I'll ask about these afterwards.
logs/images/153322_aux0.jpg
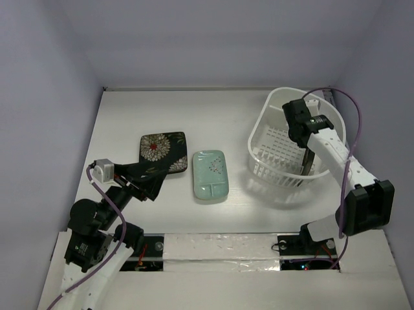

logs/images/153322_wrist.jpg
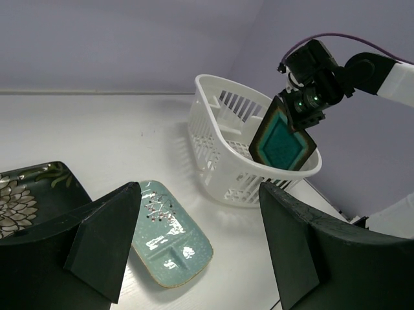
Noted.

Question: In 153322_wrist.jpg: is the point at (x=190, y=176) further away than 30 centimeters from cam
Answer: Yes

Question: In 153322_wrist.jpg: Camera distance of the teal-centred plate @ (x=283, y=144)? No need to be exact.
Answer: 63 centimeters

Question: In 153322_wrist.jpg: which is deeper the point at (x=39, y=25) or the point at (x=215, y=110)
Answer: The point at (x=215, y=110)

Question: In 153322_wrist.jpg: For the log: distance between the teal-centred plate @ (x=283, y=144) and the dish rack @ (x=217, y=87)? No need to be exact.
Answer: 27 centimeters

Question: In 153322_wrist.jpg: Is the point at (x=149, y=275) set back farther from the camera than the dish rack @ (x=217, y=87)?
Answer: No

